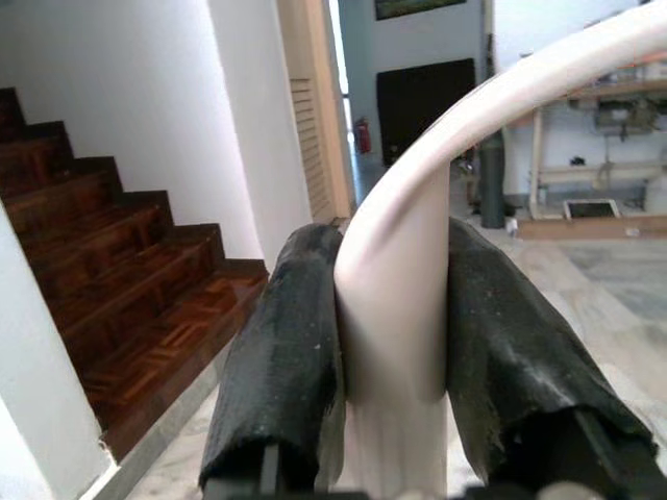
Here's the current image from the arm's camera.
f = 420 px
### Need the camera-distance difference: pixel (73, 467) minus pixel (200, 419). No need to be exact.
Roughly -320 mm

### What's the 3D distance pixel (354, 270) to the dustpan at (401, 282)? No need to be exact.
Roughly 7 mm

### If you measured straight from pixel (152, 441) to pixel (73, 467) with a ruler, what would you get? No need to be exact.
Roughly 211 mm

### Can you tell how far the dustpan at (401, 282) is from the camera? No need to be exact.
Roughly 64 mm

